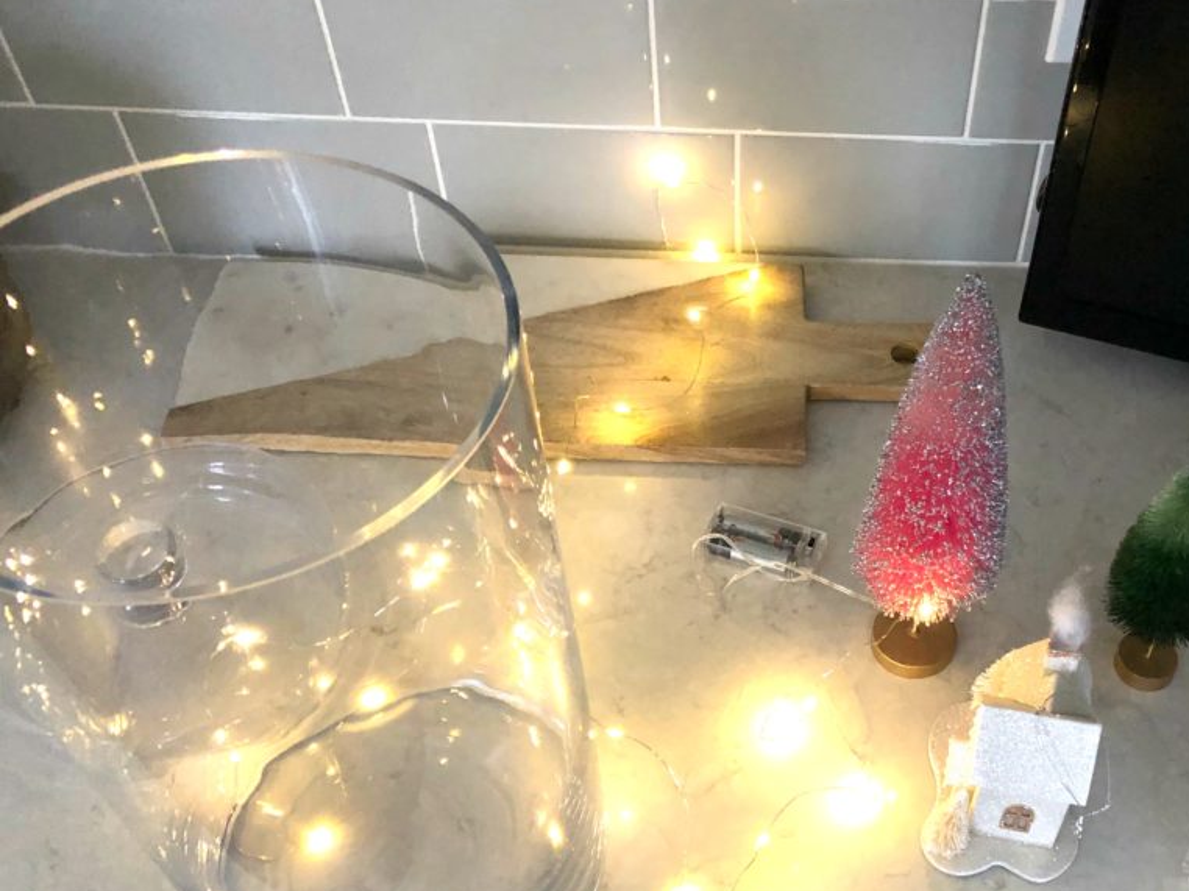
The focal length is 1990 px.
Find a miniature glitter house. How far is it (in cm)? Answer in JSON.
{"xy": [1029, 771], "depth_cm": 91.2}
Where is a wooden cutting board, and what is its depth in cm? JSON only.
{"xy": [604, 381], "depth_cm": 112.2}
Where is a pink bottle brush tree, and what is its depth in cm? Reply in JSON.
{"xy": [941, 476], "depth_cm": 91.2}
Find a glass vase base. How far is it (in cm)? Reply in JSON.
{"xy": [411, 862], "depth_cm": 94.1}
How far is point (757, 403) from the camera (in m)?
1.114
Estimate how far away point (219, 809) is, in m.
0.955
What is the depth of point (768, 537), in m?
1.065
